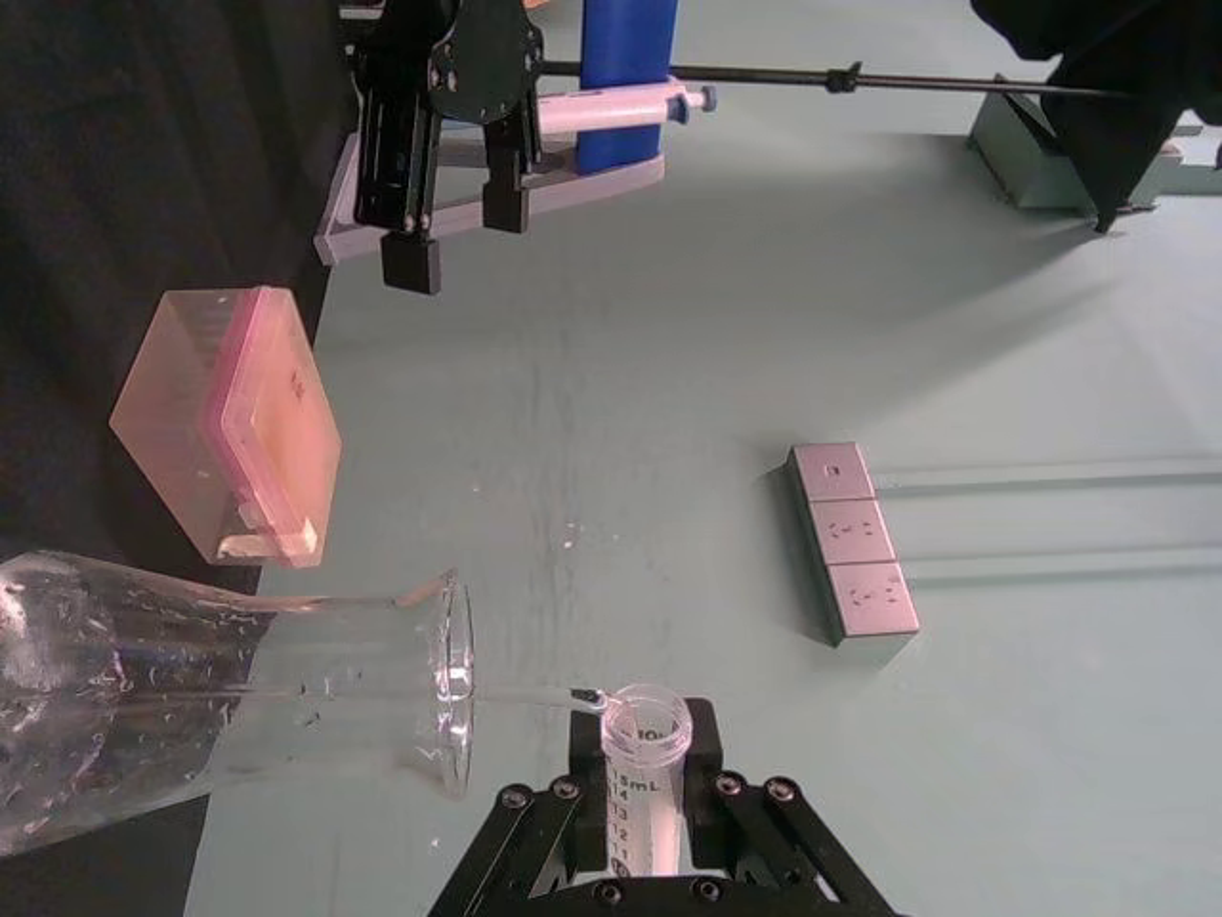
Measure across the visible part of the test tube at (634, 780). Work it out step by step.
Real size ~ 1.4 cm
Endpoints: (608, 780), (682, 780)
Apparent size = 682 - 608 = 74 px
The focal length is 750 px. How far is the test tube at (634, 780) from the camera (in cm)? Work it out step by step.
Distance from the camera = focal length * real size / apparent size = 750 * 1.4 / 74 = 14.2 cm
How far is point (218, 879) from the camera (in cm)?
65.6
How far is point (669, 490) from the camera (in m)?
0.93
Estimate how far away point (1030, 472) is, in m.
0.99
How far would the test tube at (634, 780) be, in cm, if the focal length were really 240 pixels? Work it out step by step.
Distance from the camera = focal length * real size / apparent size = 240 * 1.4 / 74 = 4.5 cm
